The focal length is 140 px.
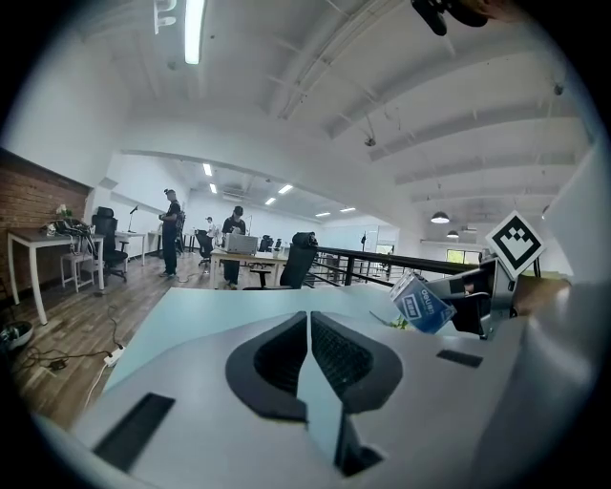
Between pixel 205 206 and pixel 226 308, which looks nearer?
pixel 226 308

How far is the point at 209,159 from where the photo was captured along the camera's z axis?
5.978ft

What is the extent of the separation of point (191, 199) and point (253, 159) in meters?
4.16

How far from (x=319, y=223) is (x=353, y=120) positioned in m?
3.84

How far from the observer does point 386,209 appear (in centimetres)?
406.9

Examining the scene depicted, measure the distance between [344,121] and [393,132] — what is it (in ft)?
3.79

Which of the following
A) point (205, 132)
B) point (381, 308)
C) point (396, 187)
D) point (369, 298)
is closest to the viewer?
point (381, 308)

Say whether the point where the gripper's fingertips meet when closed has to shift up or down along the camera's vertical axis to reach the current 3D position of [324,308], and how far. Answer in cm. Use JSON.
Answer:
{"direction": "down", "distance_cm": 21.4}

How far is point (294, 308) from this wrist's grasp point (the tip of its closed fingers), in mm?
461

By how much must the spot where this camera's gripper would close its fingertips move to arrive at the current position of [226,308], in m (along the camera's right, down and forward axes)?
(-0.280, 0.167, 0.323)

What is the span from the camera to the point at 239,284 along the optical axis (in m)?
2.74

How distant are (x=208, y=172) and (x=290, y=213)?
3.13 m

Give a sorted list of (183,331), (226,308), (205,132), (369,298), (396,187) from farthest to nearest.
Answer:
1. (396,187)
2. (205,132)
3. (369,298)
4. (226,308)
5. (183,331)

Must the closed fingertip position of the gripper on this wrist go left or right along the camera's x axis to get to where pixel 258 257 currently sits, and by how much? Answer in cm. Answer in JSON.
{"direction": "left", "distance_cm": 65.6}

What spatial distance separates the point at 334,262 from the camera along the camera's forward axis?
3.79 metres

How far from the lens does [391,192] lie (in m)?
4.23

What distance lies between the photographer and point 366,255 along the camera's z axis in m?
1.25

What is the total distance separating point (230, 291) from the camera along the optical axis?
0.57 meters

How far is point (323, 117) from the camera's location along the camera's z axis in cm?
239.8

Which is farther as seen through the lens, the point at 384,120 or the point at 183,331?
the point at 384,120

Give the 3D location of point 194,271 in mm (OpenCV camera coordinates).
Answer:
(-2646, 665, 2877)

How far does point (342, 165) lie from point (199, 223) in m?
5.26

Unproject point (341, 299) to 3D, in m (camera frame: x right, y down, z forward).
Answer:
(0.176, 0.281, 0.686)

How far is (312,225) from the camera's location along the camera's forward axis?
221.36 inches

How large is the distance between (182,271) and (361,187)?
4799 mm

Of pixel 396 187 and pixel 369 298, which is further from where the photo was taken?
pixel 396 187

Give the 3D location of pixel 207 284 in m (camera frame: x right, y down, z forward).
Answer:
(-1.883, 0.775, 2.389)
